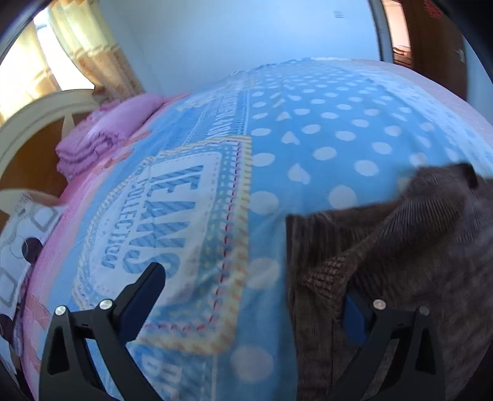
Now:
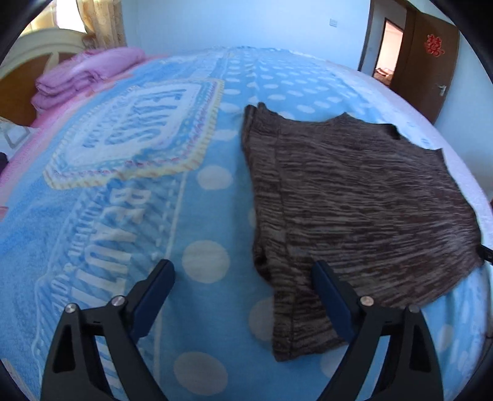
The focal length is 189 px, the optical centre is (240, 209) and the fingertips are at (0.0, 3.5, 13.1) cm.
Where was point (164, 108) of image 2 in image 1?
[180, 208]
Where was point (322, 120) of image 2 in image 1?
[393, 192]
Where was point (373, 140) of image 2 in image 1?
[460, 211]
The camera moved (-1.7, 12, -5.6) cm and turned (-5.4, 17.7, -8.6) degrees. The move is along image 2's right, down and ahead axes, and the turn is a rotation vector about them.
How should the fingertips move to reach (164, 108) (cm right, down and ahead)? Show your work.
Same point in image 1: (180, 208)
Lens distortion: too large to triangulate
Depth ≈ 24.5 cm
Right of the camera ≈ -11.9 cm
Down from the camera ≈ -15.7 cm
From the fingertips = (right, down, depth) − fingertips = (-11.9, -15.7, 24.5) − (0.0, 3.5, 13.1) = (-11.9, -19.2, 11.4) cm
Would closing now pinch that exact spot? no
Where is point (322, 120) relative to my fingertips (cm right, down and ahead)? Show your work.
Same point in image 1: (393, 192)
Lens distortion: too large to triangulate
Depth ≈ 25.2 cm
Right of the camera ≈ 12.9 cm
Down from the camera ≈ -14.1 cm
From the fingertips = (right, down, depth) − fingertips = (12.9, -14.1, 25.2) − (0.0, 3.5, 13.1) = (12.9, -17.6, 12.1) cm
Would closing now pinch that exact spot? no
